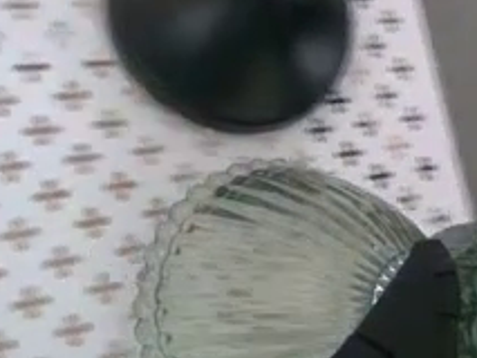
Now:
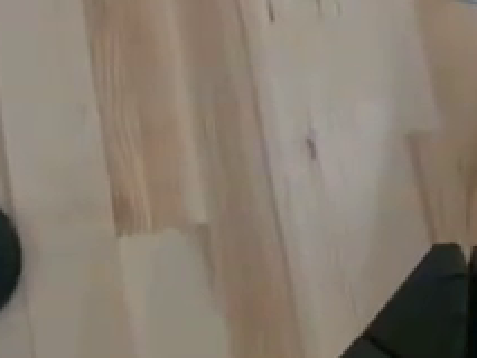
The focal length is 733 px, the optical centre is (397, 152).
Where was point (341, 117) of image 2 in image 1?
out of view
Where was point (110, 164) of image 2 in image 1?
out of view
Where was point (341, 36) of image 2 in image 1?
out of view
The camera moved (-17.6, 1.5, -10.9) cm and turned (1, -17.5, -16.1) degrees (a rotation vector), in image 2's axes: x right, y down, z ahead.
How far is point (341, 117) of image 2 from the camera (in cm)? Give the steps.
In image 1: out of view, so can't triangulate
Estimated depth: about 39.3 cm
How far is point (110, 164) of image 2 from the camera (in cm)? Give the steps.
In image 1: out of view, so can't triangulate
Estimated depth: about 35.9 cm
